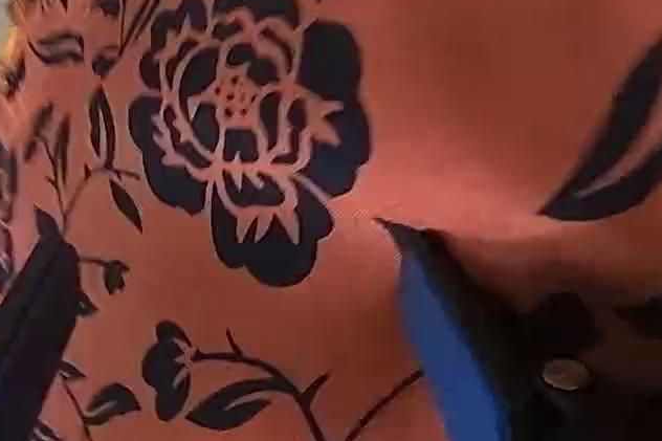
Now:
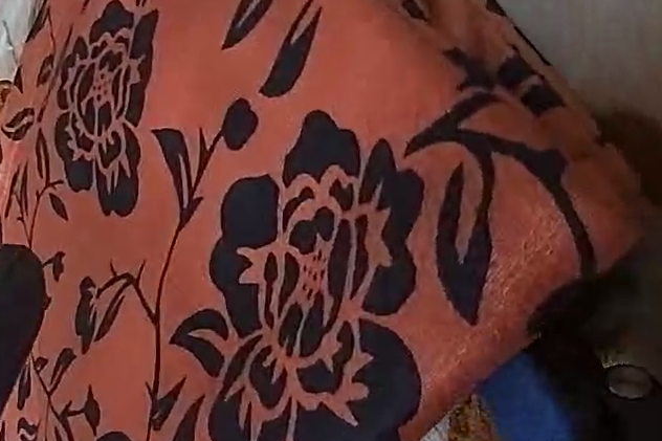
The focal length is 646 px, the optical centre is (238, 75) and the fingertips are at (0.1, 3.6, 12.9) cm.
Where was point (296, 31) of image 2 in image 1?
out of view
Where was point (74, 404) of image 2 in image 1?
out of view
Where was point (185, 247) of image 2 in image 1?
[414, 406]
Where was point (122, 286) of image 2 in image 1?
[259, 380]
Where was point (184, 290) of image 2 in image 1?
out of view
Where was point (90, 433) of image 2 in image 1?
out of view
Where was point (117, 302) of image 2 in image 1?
[251, 397]
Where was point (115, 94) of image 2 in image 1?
[270, 128]
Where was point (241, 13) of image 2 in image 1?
[587, 177]
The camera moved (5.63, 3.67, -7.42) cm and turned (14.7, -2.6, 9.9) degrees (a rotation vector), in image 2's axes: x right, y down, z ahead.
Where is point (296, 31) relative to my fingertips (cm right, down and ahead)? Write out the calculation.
Same point in image 1: out of view, so can't triangulate
Estimated depth ≈ 13.2 cm
Right of the camera = (x − centre x) × depth ÷ focal length = (296 − 238) × 13.2 ÷ 646 = 1.2 cm
Down from the camera = (y − centre y) × depth ÷ focal length = (31 − 75) × 13.2 ÷ 646 = -0.9 cm
From the fingertips = (right, down, depth) − fingertips = (1.2, -0.9, 13.2) − (0.1, 3.6, 12.9) = (1.1, -4.5, 0.3) cm
If I closed now, would that point be between the fingertips? no
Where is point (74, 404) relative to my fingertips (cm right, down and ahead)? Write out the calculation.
Same point in image 1: out of view, so can't triangulate
Estimated depth ≈ 19.4 cm
Right of the camera ≈ -5.5 cm
Down from the camera ≈ 11.2 cm
From the fingertips = (right, down, depth) − fingertips = (-5.5, 11.2, 19.4) − (0.1, 3.6, 12.9) = (-5.6, 7.6, 6.5) cm
If I closed now, would that point be between the fingertips? no
